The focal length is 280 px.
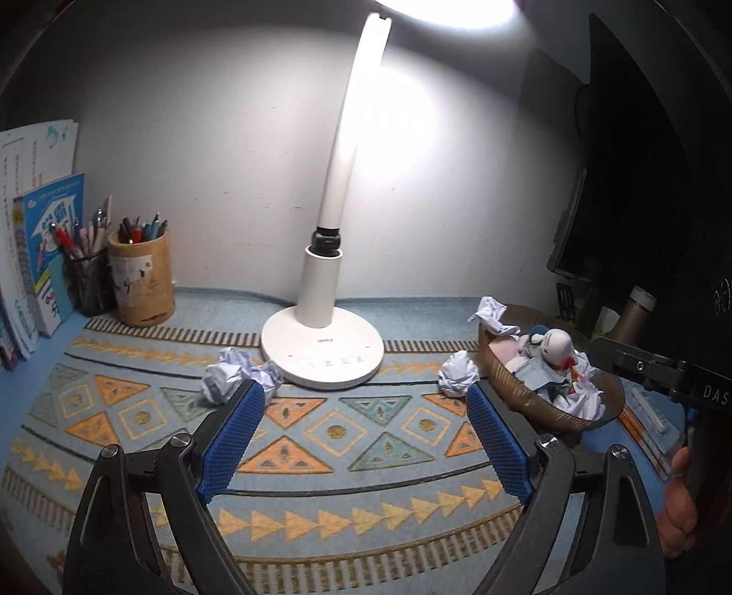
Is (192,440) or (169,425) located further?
(169,425)

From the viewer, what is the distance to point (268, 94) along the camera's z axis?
274 millimetres

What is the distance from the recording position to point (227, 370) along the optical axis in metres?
0.232

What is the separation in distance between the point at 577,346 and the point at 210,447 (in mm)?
540

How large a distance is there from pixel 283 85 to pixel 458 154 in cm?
26.9

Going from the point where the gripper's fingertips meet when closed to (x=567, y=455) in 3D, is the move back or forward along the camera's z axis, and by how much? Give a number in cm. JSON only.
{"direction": "back", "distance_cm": 7.4}

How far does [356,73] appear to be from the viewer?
220 mm

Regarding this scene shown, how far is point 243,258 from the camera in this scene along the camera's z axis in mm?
383

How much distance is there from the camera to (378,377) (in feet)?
1.097

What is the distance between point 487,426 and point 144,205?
46.3 centimetres

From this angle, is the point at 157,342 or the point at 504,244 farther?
the point at 504,244

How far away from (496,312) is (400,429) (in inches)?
8.00

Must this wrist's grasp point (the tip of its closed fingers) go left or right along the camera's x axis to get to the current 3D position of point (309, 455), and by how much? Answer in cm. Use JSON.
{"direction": "left", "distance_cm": 4.7}

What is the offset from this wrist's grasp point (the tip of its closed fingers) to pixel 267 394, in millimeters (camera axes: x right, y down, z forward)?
(-90, 50, 117)

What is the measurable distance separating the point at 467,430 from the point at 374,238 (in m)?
0.292

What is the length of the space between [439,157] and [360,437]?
0.381m

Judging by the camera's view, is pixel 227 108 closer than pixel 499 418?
No

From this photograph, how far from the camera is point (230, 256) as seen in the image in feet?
1.234

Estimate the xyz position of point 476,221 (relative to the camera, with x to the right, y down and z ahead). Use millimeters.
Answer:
(190, -140, 427)

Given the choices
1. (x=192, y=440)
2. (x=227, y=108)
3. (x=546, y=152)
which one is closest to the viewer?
(x=192, y=440)

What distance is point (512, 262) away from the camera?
1.589ft

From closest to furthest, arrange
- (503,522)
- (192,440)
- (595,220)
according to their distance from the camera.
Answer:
(192,440)
(503,522)
(595,220)

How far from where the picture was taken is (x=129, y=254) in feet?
0.814

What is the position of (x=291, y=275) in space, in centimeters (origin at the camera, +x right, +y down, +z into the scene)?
(-10.6, -4.5, 41.3)

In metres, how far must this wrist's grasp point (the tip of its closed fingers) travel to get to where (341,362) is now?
0.193

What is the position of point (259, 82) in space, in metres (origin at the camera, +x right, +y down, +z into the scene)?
(-0.134, -0.289, 0.262)

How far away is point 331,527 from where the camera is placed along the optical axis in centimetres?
16.8
